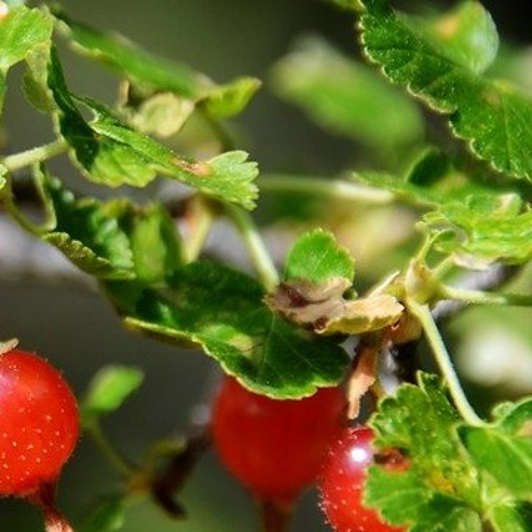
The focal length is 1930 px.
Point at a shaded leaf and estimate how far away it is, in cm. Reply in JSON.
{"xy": [240, 331], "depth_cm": 11.4}
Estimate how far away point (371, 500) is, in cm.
10.8
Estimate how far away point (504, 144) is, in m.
0.116
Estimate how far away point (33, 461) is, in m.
0.110
